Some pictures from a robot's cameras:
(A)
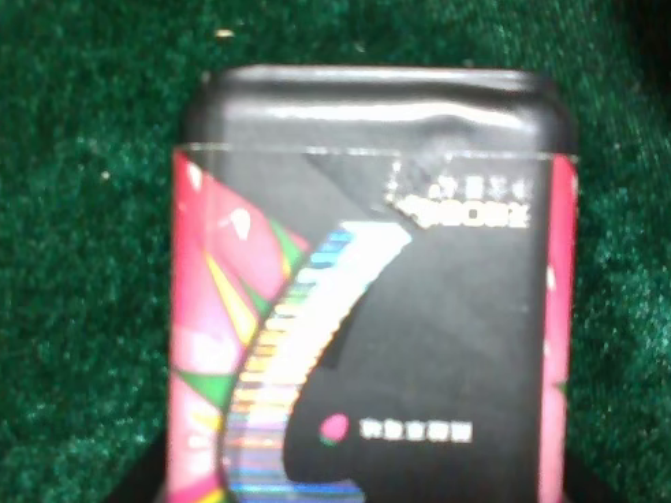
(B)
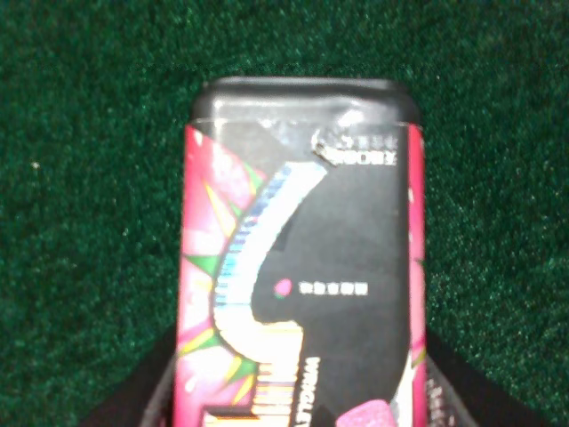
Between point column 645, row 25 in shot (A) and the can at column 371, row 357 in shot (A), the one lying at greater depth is point column 645, row 25 in shot (A).
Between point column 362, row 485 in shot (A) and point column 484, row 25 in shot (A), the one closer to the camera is point column 362, row 485 in shot (A).
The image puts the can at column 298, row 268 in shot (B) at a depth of 8 centimetres.
